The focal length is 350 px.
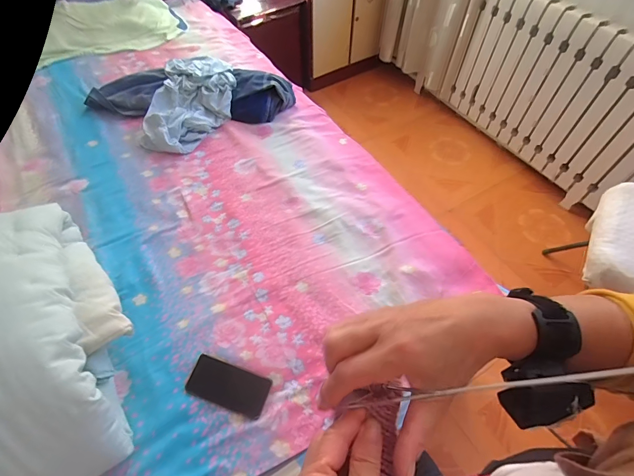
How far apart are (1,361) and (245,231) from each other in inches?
21.17

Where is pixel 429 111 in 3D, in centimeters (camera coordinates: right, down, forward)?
(69.0, -77.6, 215.3)

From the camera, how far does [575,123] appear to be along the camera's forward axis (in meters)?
1.394

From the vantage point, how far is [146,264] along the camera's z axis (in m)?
0.878

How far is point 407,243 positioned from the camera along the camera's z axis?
89.4 centimetres

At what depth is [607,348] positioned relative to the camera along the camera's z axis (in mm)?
280

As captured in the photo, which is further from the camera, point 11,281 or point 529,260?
point 529,260

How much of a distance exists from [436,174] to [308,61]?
104.0 cm

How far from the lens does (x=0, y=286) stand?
0.577 metres

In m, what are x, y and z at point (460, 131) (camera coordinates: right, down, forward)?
(0.828, -0.613, 2.024)

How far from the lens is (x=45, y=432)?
1.702 feet

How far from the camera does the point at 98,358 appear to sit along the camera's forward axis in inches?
26.25

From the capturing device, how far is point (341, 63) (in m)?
2.181

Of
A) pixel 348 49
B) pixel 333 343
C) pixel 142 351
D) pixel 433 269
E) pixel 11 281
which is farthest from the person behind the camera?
pixel 348 49

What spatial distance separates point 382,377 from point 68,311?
23.42 inches

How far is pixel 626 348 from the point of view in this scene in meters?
0.274

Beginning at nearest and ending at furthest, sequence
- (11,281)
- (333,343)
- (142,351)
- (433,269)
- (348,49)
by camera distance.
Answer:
1. (333,343)
2. (11,281)
3. (142,351)
4. (433,269)
5. (348,49)

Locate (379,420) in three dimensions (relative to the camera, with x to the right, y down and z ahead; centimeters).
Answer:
(4.4, 13.0, 24.9)

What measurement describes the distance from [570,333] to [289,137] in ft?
3.337

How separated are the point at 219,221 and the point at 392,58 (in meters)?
1.735

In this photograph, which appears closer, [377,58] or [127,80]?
[127,80]

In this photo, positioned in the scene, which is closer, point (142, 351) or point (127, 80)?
point (142, 351)

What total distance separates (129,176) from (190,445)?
0.783 meters
